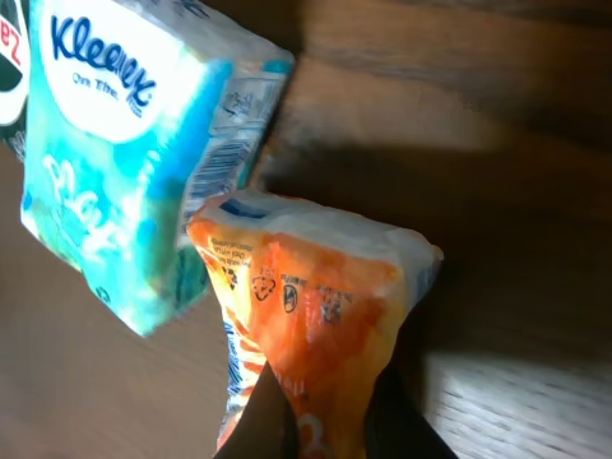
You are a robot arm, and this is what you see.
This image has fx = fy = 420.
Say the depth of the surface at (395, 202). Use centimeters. Estimated at 8.9 centimeters.
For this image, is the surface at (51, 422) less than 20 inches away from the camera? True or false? true
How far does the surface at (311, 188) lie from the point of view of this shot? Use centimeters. I'd estimate 9.9 centimeters.
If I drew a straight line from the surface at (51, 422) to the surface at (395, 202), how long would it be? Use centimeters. I'd say 24.4 centimeters.
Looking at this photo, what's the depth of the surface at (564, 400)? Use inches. Estimated at 3.3 inches.
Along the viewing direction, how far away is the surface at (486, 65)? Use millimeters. I'd say 73 millimeters.
